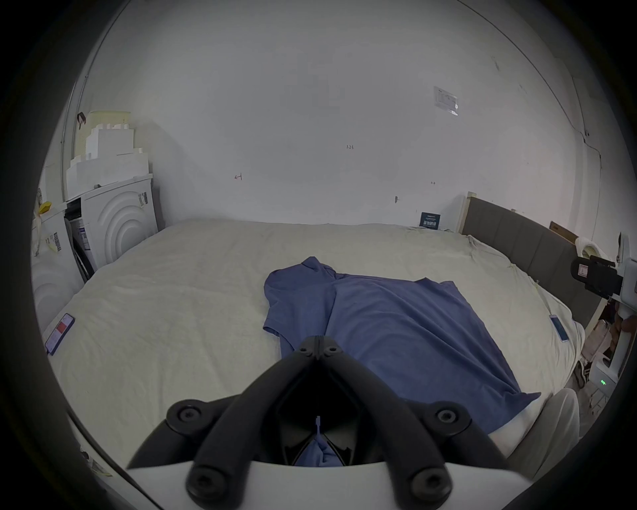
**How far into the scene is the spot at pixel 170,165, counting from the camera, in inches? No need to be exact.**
approx. 35 in

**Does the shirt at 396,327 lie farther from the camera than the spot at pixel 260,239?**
nope

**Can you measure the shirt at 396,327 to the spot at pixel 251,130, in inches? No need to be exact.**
approx. 45 in

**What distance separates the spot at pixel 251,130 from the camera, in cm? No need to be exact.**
approx. 87 cm

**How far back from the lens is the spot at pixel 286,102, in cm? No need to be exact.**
approx. 82 cm

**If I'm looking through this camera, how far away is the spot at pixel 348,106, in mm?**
approx. 848 mm

